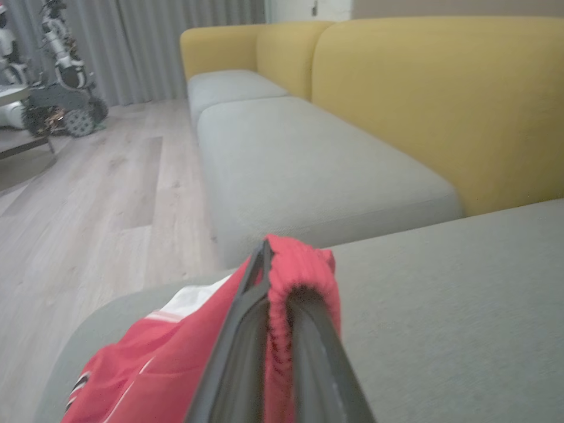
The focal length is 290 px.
Tell me the distance between the spot at [243, 27] and the spot at [262, 35]. Answer in meters. -> 0.3
I want to know how far the spot at [243, 27] is from the camera. Answer in meters. -> 2.5
How far is the spot at [262, 35] from where the picture was taken, in meters? -> 2.2
Depth of the spot at [138, 95] from the viewer, in meters? -> 3.2
How far does the camera sit from the spot at [186, 144], in meters? -> 2.0
